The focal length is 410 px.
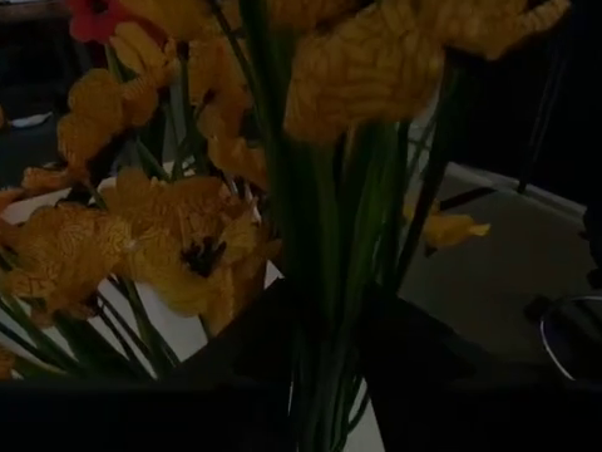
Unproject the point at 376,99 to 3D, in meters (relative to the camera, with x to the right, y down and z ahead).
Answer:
(0.014, -0.023, 0.074)

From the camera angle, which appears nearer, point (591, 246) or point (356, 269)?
point (356, 269)

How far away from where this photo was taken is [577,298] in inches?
51.41

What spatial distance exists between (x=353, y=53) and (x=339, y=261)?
0.042 metres

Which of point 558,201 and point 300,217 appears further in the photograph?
point 558,201

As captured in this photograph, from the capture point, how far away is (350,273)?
0.091m

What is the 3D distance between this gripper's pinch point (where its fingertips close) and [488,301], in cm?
158.8

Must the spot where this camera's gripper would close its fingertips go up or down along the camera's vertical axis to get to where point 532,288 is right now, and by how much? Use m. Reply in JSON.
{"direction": "down", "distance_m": 0.217}

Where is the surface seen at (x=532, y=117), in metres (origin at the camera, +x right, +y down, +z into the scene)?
(1.139, -0.535, 2.015)

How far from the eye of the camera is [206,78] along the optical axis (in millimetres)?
116

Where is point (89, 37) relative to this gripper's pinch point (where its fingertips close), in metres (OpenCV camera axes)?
(-0.129, -0.129, 0.120)

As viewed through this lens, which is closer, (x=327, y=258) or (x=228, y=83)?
(x=327, y=258)

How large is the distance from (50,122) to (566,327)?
263.8cm

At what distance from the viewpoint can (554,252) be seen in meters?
1.731

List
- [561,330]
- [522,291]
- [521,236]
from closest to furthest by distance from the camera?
[561,330] → [522,291] → [521,236]

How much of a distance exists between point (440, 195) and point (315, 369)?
7.246 ft

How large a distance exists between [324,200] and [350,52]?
0.029m

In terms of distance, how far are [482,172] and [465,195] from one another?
0.950 feet

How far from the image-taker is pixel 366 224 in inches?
3.50

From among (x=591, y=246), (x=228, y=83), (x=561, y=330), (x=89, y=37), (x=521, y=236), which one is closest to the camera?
(x=228, y=83)

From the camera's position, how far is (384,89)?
0.242ft

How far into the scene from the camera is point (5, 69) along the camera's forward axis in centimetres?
227.1

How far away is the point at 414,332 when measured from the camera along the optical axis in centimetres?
7.5

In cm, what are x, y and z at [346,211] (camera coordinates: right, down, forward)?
(1.0, -0.3, 8.7)

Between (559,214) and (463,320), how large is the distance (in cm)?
94.2

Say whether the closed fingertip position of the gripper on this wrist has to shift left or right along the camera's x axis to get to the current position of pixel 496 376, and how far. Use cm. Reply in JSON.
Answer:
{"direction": "right", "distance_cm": 2.0}

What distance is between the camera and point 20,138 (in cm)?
222.9
